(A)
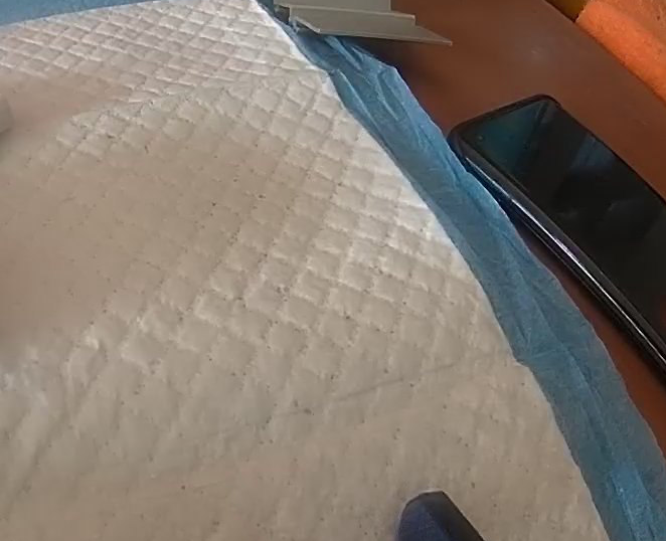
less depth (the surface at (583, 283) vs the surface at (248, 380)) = surface at (248, 380)
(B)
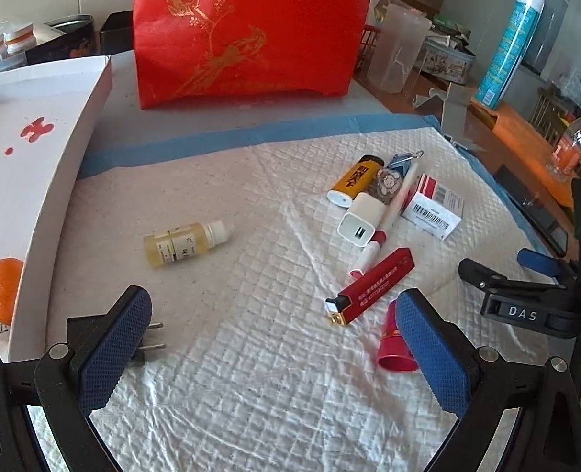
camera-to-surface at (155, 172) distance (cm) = 23
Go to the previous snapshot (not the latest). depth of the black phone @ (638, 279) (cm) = 18
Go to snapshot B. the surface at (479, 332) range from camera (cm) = 19
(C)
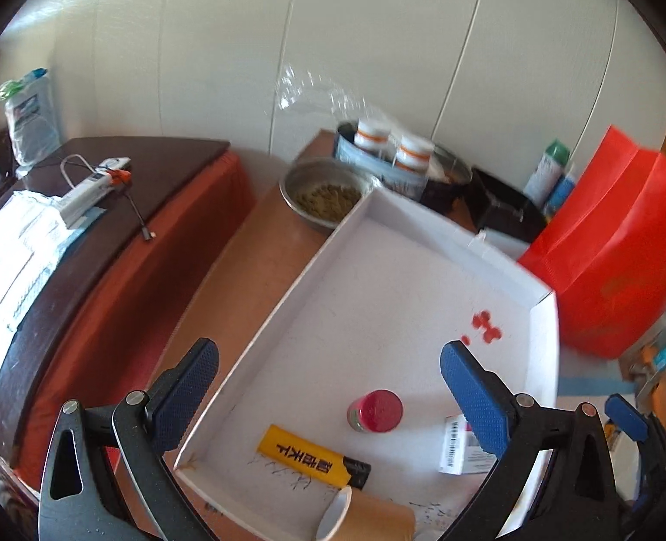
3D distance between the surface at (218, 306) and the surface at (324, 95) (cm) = 44
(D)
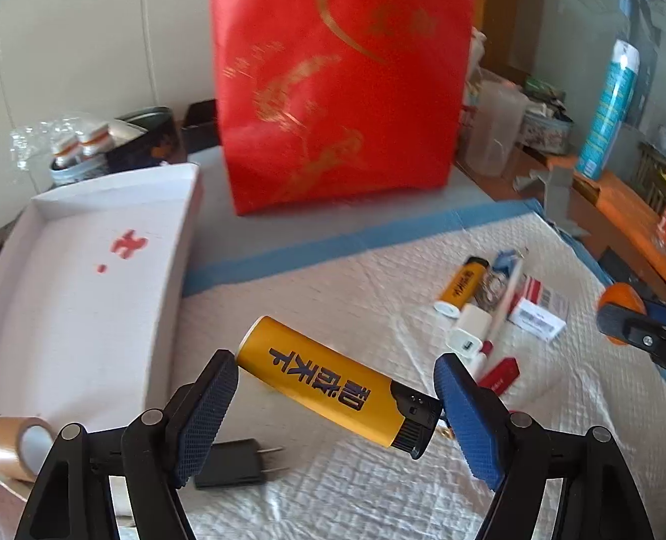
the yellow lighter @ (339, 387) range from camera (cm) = 10
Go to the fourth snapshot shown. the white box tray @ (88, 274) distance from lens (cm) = 23
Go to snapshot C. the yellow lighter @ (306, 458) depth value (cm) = 14
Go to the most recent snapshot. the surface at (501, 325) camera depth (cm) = 23
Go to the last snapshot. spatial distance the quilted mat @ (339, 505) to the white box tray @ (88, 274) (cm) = 29
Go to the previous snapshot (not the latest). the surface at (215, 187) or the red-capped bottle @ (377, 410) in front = red-capped bottle @ (377, 410)
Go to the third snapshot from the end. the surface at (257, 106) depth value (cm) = 32
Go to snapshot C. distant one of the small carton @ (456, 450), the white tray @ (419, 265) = white tray
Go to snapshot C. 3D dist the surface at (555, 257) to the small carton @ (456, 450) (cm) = 28
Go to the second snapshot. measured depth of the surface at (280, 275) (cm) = 20
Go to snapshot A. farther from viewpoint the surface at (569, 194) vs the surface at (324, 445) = surface at (569, 194)
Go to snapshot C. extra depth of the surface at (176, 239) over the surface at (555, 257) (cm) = 17
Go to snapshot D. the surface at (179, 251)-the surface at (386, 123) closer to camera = surface at (179, 251)
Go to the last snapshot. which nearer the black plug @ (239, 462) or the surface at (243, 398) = black plug @ (239, 462)
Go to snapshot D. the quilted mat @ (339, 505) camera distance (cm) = 14
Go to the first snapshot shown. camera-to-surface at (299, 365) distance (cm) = 14
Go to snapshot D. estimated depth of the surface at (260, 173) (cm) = 29
